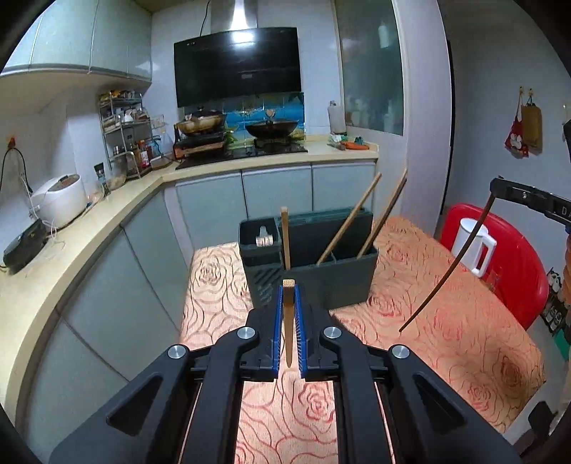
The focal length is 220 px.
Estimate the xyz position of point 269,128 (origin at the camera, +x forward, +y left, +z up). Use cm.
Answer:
(109.8, 8.4, 59.0)

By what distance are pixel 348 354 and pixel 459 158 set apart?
99.77 inches

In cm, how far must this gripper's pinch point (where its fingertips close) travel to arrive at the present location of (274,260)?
16.9

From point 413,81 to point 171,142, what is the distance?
5.081 ft

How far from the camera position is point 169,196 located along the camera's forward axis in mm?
1067

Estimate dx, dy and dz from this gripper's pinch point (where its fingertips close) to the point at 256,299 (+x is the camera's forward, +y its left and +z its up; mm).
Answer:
(202, 44, -64)

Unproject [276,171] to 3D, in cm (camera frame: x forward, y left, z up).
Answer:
(108.7, 4.6, 33.4)

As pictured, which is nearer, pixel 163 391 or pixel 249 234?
pixel 163 391

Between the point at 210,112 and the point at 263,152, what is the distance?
16.64 inches

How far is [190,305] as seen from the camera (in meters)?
0.400

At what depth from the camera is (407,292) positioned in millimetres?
386

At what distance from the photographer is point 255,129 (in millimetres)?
1135

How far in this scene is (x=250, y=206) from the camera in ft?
3.839

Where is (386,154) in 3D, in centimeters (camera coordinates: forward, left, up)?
(101.5, -53.6, 43.3)

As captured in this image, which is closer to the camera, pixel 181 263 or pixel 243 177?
pixel 243 177

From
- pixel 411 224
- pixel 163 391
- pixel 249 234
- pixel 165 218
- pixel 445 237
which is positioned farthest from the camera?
pixel 165 218

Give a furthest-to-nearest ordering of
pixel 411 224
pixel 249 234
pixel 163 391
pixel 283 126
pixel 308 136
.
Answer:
1. pixel 308 136
2. pixel 283 126
3. pixel 411 224
4. pixel 249 234
5. pixel 163 391

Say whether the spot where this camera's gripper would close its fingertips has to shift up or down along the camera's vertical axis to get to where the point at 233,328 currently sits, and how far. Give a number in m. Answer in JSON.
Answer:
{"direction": "down", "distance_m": 0.125}

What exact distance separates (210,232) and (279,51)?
50.20 inches

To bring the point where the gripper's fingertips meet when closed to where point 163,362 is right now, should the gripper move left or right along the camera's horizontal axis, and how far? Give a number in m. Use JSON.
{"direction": "left", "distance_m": 0.039}

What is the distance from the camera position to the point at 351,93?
1.237 m

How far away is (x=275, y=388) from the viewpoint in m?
0.257

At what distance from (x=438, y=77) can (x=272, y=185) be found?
3.435 ft

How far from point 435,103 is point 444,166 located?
1.107 ft

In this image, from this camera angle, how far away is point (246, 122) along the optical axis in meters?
1.415

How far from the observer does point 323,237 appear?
1.112 feet

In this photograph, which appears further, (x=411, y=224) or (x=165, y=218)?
(x=165, y=218)
